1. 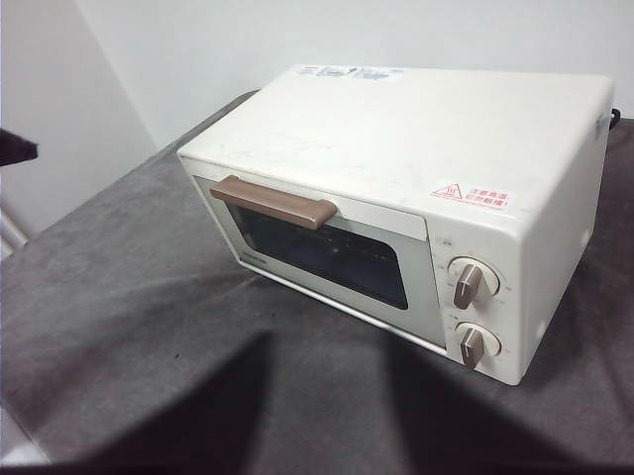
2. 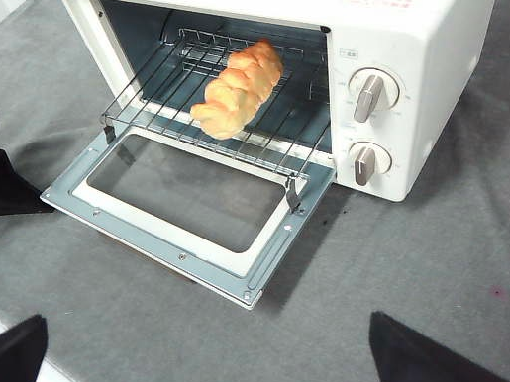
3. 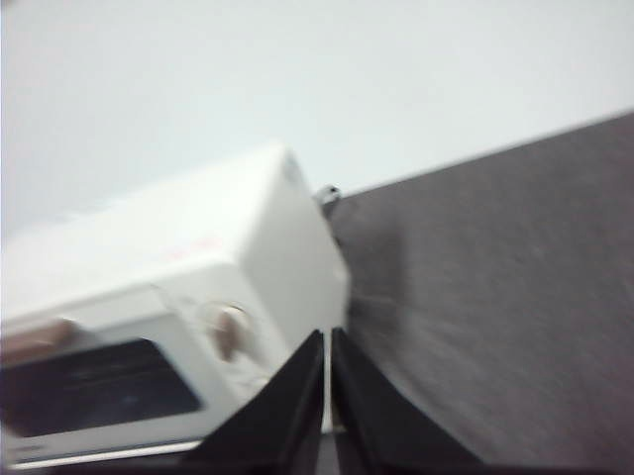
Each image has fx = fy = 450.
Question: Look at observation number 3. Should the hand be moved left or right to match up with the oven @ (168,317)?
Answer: Left

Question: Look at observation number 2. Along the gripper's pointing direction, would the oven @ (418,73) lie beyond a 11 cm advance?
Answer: Yep

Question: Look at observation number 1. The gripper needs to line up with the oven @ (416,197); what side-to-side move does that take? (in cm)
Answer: Right: 6.3 cm

